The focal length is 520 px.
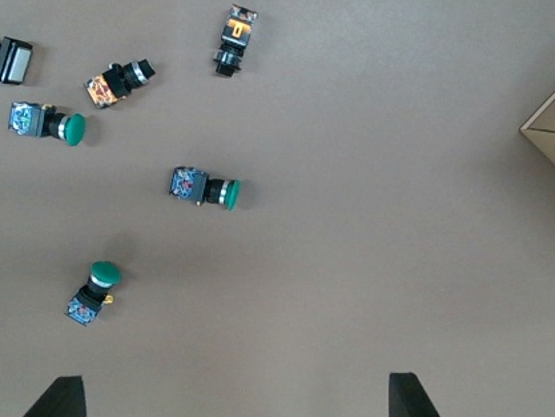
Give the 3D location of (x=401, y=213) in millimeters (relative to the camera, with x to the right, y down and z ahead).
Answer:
(155, 6, 648)

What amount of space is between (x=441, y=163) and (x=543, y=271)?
20.1 cm

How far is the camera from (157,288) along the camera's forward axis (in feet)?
2.18

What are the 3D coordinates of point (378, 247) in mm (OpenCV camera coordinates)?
(128, 49, 658)

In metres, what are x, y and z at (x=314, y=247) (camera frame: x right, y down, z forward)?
(0.047, 0.049, 0.656)

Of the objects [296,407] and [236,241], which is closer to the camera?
[236,241]

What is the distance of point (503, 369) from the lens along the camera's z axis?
0.70 meters

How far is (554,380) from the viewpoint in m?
0.70

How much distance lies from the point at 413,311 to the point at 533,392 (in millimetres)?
209

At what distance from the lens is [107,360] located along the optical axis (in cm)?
68.7

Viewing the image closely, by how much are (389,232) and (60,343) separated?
454 mm

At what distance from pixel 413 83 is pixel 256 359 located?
40.5 centimetres

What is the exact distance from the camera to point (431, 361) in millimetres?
695

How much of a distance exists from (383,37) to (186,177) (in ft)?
0.93

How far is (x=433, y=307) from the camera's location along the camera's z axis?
67.7cm

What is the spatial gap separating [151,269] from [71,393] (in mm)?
531

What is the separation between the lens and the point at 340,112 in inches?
24.35

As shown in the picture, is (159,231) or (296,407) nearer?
(159,231)

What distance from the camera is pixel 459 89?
0.61 metres

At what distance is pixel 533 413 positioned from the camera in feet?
2.35

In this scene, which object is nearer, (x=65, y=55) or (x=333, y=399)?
(x=65, y=55)

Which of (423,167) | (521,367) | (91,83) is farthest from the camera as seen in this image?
(521,367)

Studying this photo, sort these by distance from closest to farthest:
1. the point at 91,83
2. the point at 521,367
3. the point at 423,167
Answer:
the point at 91,83, the point at 423,167, the point at 521,367
